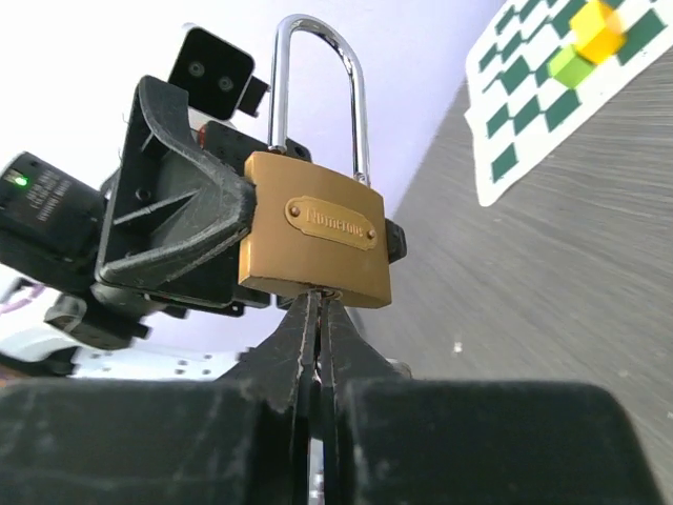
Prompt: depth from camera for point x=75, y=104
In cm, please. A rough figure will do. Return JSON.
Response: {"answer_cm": 66}

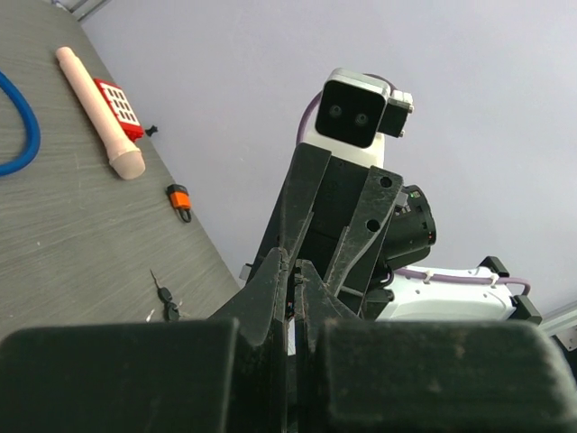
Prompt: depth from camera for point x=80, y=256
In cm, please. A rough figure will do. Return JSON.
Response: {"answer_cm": 47}

